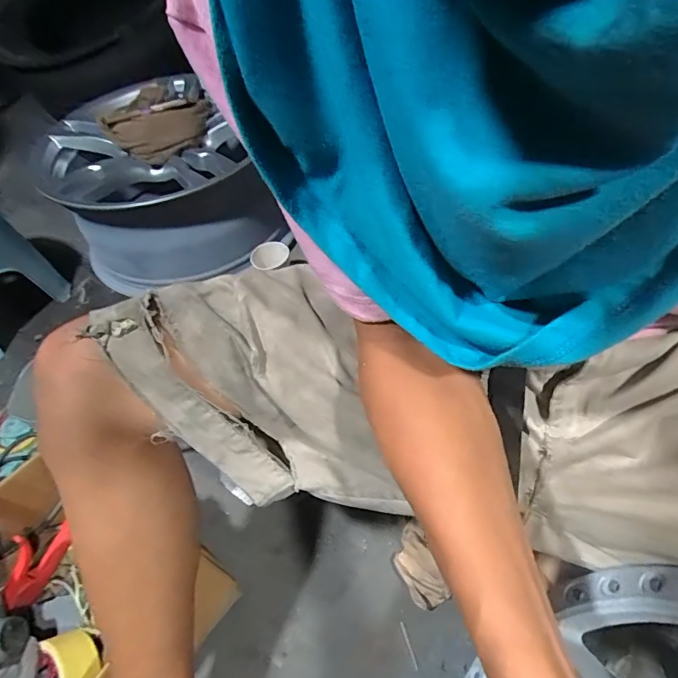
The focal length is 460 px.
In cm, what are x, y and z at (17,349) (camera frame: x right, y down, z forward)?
(-61.3, 1.9, 87.7)

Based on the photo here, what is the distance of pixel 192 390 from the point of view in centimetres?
36.6

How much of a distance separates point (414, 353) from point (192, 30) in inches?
8.56

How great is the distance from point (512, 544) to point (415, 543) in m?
0.351

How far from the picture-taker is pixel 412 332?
0.266m

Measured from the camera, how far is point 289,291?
398 mm

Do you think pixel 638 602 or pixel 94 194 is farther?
pixel 94 194

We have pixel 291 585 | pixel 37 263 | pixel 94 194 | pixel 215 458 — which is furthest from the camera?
pixel 37 263

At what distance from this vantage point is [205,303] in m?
0.385

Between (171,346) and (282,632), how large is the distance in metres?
0.409

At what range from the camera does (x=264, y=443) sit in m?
0.402

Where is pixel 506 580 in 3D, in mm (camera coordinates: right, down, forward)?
(86, 123, 235)

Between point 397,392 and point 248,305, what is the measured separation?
155mm

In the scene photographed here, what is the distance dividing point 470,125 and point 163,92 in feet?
3.255

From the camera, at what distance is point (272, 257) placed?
2.897ft

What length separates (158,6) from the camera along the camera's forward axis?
1.410 meters

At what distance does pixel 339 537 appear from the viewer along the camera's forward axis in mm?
616

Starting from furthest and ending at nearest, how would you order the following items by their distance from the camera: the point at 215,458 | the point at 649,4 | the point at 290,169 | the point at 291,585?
1. the point at 291,585
2. the point at 215,458
3. the point at 290,169
4. the point at 649,4

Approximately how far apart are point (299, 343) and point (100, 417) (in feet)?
0.536

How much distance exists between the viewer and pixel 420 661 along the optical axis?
0.527 m

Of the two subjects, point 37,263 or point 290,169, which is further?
point 37,263

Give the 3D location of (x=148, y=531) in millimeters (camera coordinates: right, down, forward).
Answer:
(-162, 163, 390)

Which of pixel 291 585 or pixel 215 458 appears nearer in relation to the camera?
pixel 215 458
